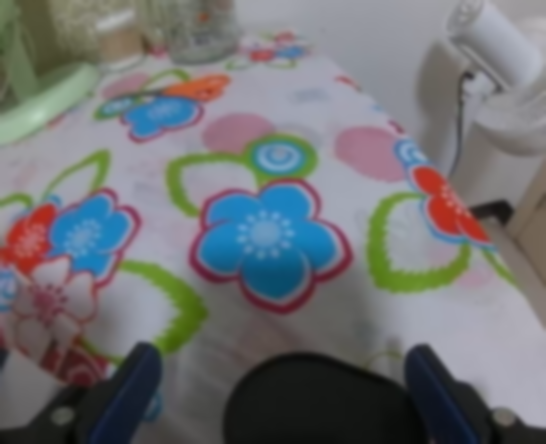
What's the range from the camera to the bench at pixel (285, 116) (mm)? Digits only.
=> 246
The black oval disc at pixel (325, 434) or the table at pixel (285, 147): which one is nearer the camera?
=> black oval disc
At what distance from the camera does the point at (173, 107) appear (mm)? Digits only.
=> 270
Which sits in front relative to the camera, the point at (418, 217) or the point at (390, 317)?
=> point at (390, 317)
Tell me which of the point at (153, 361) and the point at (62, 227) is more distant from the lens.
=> point at (62, 227)
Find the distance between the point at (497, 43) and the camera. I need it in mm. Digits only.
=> 345
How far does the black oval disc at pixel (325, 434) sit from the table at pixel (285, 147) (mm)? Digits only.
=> 175
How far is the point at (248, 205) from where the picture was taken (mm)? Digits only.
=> 184
